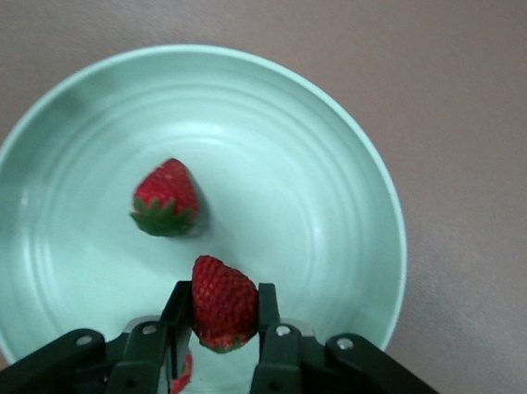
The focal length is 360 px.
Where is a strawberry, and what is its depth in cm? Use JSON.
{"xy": [223, 303], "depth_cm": 13.8}
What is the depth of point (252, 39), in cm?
17.8
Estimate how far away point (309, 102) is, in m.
0.16
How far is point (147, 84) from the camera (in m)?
0.17
